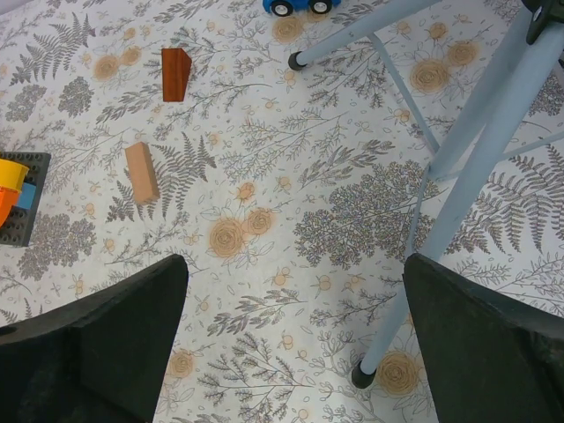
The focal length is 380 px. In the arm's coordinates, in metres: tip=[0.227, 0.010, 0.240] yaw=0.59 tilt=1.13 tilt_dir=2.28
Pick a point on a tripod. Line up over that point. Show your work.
Tripod: at (551, 24)
Where the gripper would land: (359, 289)
Offset right in the image ≈ 0.104 m
Offset up in the image ≈ 0.088 m
Image right, in the arm's axes = (cos(yaw), sin(yaw)) = (cos(0.59), sin(0.59)) = (0.831, 0.556)
Image up, in the arm's axes = (-sin(yaw), cos(yaw)) = (-0.556, 0.831)
Move = offset right × image right + offset up × image up = 0.104 × (0.831, 0.556) + 0.088 × (-0.556, 0.831) = (0.037, 0.131) m
Goal = tip + move = (0.227, 0.010) + (0.037, 0.131) = (0.264, 0.141) m
Length of the move = √(0.037² + 0.131²) = 0.136 m
Lined up already (within 0.02 m)? 0.136 ≥ 0.02, so no
